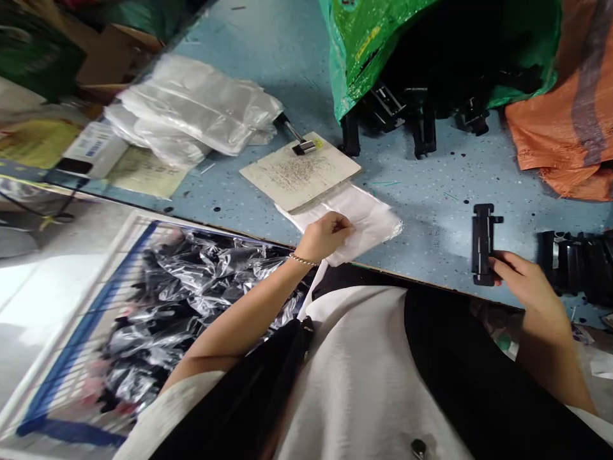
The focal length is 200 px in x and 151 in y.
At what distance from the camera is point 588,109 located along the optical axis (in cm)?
22.5

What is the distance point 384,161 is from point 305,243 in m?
0.29

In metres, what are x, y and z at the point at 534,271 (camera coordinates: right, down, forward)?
(0.328, 0.082, 0.208)

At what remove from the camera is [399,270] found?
36.5 centimetres

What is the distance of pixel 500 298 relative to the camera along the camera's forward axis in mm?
300

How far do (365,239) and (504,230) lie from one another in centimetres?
30.1

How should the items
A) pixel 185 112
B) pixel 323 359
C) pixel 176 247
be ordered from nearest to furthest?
pixel 323 359, pixel 185 112, pixel 176 247

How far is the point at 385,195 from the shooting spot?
40.1 centimetres

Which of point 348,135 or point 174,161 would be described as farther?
point 174,161

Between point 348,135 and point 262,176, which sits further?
point 262,176

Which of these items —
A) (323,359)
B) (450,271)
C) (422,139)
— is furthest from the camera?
(422,139)

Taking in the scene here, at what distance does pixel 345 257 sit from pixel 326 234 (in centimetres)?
8.7

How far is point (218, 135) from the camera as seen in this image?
445 millimetres

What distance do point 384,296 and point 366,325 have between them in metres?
0.12

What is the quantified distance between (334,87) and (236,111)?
0.675 ft

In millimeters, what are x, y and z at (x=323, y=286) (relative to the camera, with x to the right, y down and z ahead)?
(45, 193, 532)

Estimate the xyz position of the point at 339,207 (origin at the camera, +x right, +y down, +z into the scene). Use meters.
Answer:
(0.065, -0.061, 0.411)

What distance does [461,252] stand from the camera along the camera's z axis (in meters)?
0.34

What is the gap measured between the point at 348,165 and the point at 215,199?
11.35 inches

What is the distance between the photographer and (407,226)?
0.38 meters

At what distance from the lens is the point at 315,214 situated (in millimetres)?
422

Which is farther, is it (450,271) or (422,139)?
(422,139)

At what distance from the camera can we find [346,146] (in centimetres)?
40.5
